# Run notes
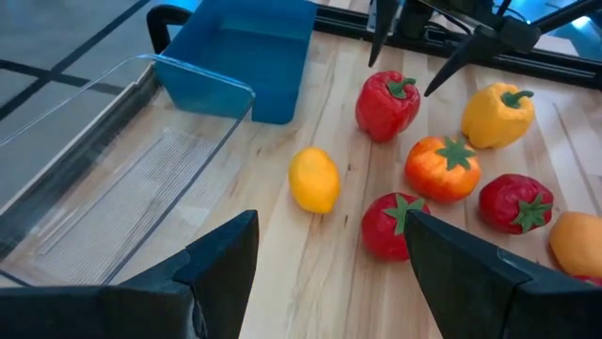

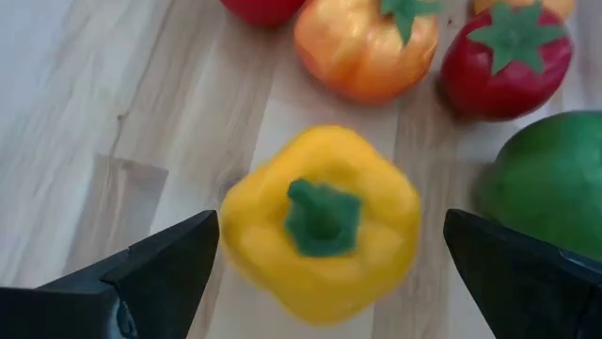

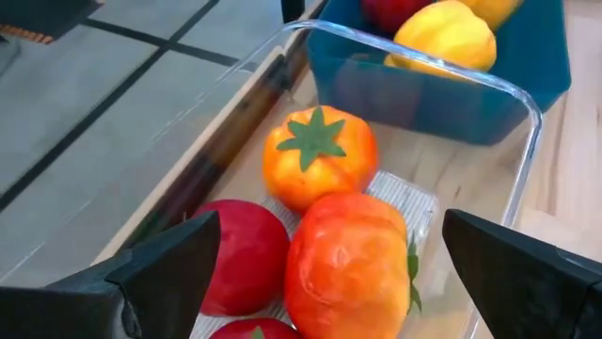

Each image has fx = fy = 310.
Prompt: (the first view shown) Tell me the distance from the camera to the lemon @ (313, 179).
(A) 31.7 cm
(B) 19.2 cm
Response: A

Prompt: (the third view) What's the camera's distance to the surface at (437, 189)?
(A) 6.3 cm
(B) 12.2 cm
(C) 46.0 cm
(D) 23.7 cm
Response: D

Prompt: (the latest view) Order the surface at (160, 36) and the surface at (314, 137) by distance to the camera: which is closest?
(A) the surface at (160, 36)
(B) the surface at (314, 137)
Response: B

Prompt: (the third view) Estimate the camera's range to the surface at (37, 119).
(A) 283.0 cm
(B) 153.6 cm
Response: B

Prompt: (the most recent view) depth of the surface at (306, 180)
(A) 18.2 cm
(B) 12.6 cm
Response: A

